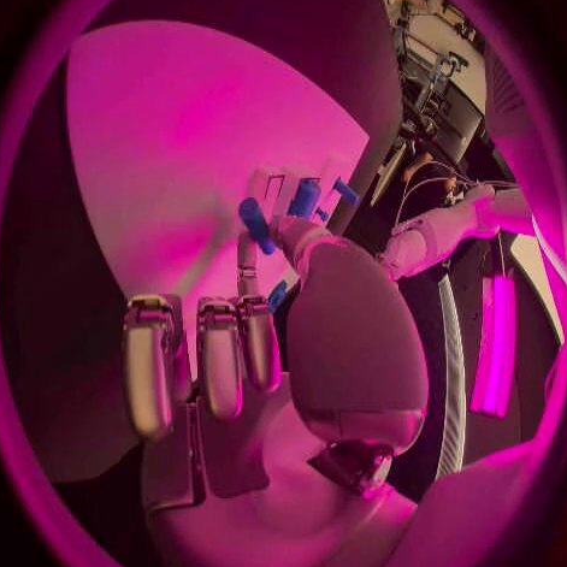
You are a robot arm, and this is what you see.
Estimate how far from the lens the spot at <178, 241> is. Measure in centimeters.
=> It's about 9.4 centimeters away.
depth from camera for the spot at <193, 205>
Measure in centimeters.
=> About 8.8 centimeters from the camera.
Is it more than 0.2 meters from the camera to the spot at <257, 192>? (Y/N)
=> N
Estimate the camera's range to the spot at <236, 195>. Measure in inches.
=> Its depth is about 4.4 inches.
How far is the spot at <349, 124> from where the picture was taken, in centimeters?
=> Roughly 16.5 centimeters.
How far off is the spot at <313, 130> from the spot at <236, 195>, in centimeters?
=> Around 9.3 centimeters.
